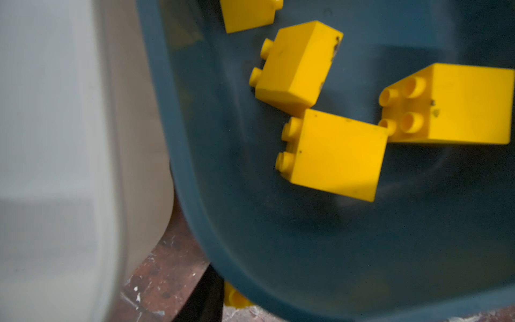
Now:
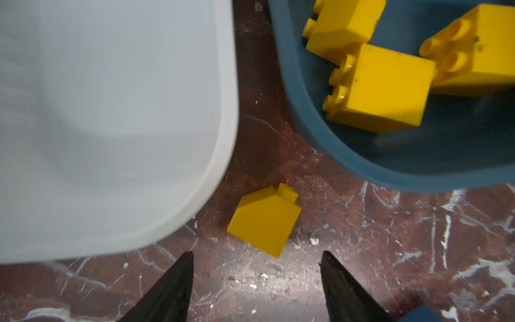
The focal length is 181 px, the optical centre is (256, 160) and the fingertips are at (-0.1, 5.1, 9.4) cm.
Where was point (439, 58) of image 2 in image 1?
[397, 113]
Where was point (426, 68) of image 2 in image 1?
[378, 135]
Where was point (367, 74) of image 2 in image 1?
[313, 145]
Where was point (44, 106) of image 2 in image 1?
out of view
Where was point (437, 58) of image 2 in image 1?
[395, 111]
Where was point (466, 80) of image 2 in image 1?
[425, 141]
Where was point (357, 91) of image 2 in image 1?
[301, 164]
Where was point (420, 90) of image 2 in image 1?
[373, 160]
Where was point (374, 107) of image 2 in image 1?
[321, 182]
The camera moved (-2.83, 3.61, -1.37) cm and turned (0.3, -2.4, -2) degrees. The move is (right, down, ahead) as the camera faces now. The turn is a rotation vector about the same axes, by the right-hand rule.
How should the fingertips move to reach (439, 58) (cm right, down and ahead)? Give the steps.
In image 1: (397, 113)
Lens distortion: small
Without the rotation = (397, 113) rotated by (-0.3, 2.4, 2) degrees = (411, 118)
Shift in y = 118 - 58 = 60 px
Pixels from centre = 118 - 160 = -42 px
Depth = (focal length · move down - pixels from centre · move ahead) / shift = (181 · 3.61 - (-42) · (-1.37)) / 60 = (653.41 - 57.54) / 60 = 595.87 / 60 = 9.9 cm
Right of the camera ≈ 10.1 cm
Down from the camera ≈ -5.2 cm
Offset = (right, down, depth) - fingertips = (10.1, -5.2, 9.9) - (-0.1, 5.1, 9.4) = (10.2, -10.3, 0.5) cm
Between the fingers? no
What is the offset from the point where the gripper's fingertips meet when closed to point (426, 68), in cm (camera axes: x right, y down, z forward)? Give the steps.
In image 1: (378, 135)
Lens distortion: small
Without the rotation = (378, 135) rotated by (-0.3, 2.4, 2) degrees = (390, 140)
Shift in y = 140 - 68 = 72 px
Pixels from centre = 140 - 160 = -20 px
Depth = (focal length · move down - pixels from centre · move ahead) / shift = (181 · 3.61 - (-20) · (-1.37)) / 72 = (653.41 - 27.4) / 72 = 626.01 / 72 = 8.7 cm
Right of the camera ≈ 8.2 cm
Down from the camera ≈ -4.2 cm
Offset = (right, down, depth) - fingertips = (8.2, -4.2, 8.7) - (-0.1, 5.1, 9.4) = (8.3, -9.3, -0.7) cm
Between the fingers? no
